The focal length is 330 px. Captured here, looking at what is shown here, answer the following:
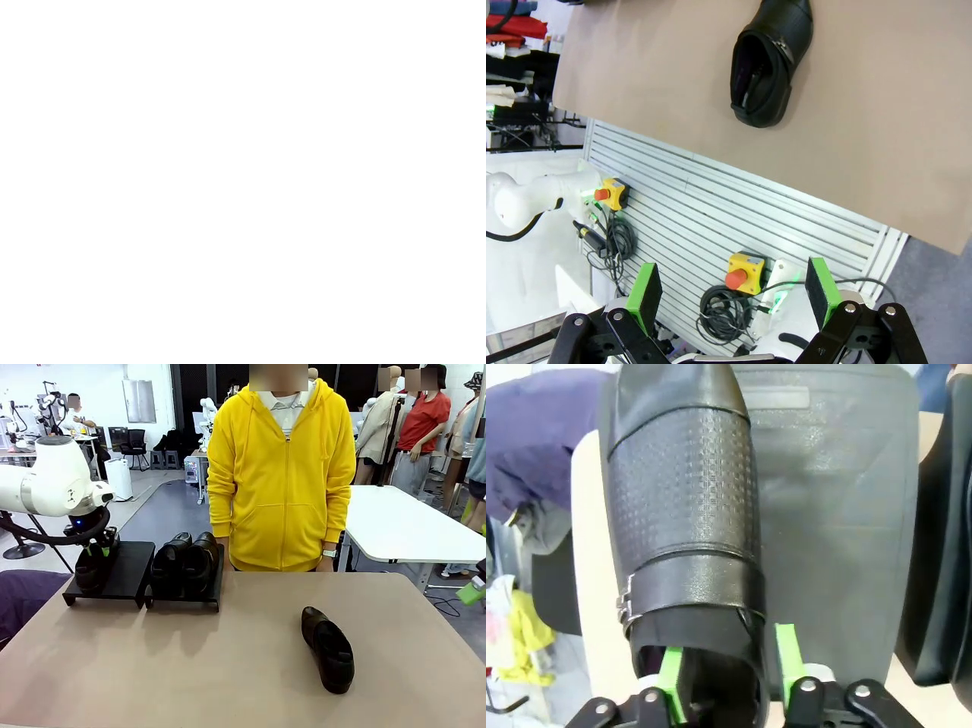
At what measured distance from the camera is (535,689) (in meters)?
1.369

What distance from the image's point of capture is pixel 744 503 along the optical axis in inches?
4.68

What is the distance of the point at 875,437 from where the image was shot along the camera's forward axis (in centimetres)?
19.3

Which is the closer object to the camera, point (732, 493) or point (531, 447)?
point (732, 493)

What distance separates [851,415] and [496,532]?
4.926ft

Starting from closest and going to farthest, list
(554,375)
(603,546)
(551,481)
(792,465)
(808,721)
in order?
(808,721), (792,465), (603,546), (554,375), (551,481)

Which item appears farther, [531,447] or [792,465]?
[531,447]

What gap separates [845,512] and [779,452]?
2.30 inches

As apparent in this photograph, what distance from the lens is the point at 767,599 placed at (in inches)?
9.16

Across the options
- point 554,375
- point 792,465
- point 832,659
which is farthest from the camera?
point 554,375

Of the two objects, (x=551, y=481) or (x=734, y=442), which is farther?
(x=551, y=481)

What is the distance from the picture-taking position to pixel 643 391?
0.124m

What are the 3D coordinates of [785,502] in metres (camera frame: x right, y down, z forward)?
(0.036, -0.028, 0.213)

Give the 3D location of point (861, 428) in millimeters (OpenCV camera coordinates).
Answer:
(84, -76, 193)

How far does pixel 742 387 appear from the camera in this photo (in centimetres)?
19.4

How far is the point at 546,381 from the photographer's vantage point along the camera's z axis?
0.482 meters

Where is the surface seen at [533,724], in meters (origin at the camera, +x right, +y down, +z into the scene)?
(-1.045, 0.941, 1.385)

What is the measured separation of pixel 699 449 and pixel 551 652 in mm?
1540

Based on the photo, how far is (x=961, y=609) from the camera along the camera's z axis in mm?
213

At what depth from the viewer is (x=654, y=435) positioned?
4.70 inches

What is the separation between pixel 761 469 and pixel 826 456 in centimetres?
4.2

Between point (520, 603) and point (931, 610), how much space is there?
1422 mm

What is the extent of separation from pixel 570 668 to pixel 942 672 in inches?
58.70
